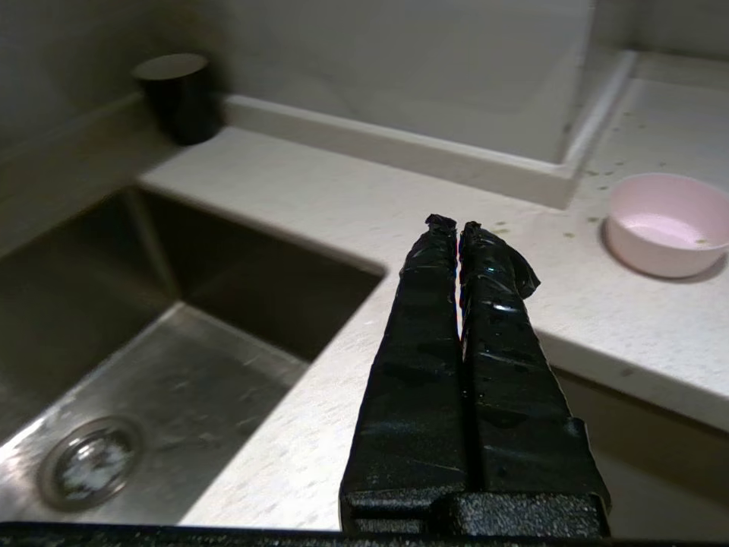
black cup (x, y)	(175, 95)
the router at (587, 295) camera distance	Not in view.
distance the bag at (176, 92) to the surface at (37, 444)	Not in frame.
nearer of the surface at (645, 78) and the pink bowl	The pink bowl.
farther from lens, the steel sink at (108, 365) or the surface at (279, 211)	The steel sink at (108, 365).
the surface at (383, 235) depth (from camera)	0.512 meters.
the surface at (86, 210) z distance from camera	0.600 meters.
